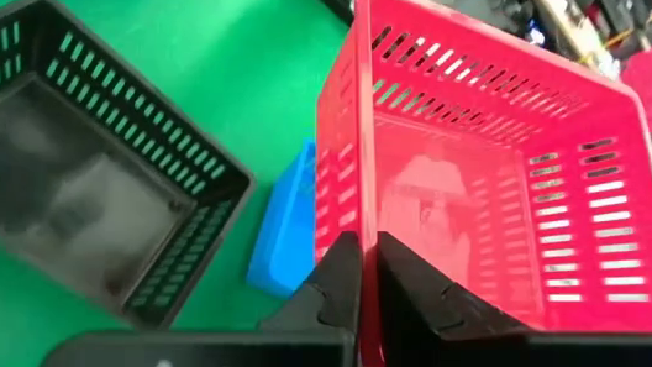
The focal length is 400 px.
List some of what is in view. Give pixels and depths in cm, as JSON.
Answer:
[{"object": "blue basket", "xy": [285, 229], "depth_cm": 27.6}]

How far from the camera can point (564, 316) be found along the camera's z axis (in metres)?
0.190

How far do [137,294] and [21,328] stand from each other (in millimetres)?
53

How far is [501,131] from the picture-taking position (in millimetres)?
193

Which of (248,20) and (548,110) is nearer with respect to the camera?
(548,110)

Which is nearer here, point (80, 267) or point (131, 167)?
point (80, 267)

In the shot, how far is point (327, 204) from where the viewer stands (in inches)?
5.07

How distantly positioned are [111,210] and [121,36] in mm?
129

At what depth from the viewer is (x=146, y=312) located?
0.200m

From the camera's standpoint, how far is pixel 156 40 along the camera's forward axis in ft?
0.980

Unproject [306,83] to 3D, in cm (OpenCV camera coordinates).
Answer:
(-1.9, -9.9, 39.8)

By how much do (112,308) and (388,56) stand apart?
0.606ft

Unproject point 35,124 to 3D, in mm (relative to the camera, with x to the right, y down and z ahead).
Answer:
(-165, -34, 224)

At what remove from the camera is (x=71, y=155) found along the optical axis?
0.758 ft

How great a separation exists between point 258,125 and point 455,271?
0.215 meters

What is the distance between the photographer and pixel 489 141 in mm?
200

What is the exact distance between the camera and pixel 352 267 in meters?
0.082

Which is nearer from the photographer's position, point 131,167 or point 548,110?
point 548,110
